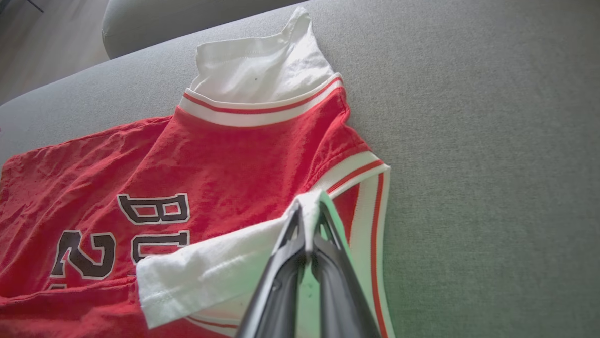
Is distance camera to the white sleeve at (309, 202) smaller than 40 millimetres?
Nope.
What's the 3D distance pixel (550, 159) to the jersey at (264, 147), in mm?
203 millimetres.
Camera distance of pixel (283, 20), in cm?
28.2 centimetres.
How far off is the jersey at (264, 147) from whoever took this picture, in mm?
205 millimetres.
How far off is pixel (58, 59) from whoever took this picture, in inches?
51.5 inches.
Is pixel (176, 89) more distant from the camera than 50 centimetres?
Nope.
